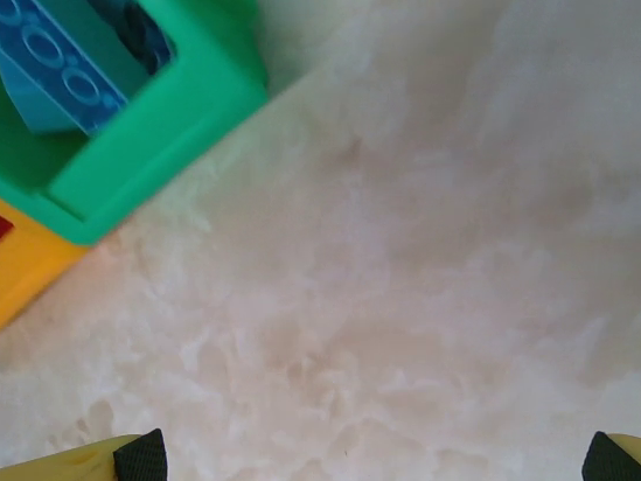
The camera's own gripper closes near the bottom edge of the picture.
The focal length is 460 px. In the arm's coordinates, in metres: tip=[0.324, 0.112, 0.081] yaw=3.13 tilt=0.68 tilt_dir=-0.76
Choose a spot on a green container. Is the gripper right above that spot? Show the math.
Green container: at (78, 183)
Where the gripper would land: (479, 388)
Gap right in the image ~ -0.153 m
Gap up in the image ~ 0.076 m
Image right, in the arm's axes = (cos(yaw), sin(yaw)) = (cos(3.13), sin(3.13)) = (-1.000, 0.012)
Image up, in the arm's axes = (-sin(yaw), cos(yaw)) = (-0.012, -1.000)
Move = gap right * image right + gap up * image up = -0.153 * (-1.000, 0.012) + 0.076 * (-0.012, -1.000) = (0.152, -0.078) m
Goal = tip + move = (0.324, 0.112) + (0.152, -0.078) = (0.476, 0.034) m
Distance to move = sqrt(0.152**2 + (-0.078)**2) = 0.171 m
Lined up (within 0.02 m)? 0.171 >= 0.02, so no
